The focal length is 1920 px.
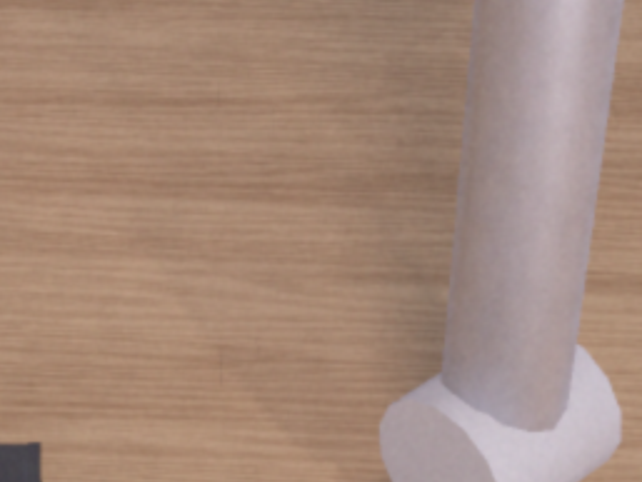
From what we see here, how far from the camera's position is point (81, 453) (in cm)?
116.0

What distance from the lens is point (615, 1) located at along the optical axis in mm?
854

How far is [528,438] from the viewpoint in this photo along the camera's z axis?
99.2cm

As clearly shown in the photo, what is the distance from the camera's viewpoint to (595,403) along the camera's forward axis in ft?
3.351

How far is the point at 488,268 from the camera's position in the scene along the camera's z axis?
3.064 ft
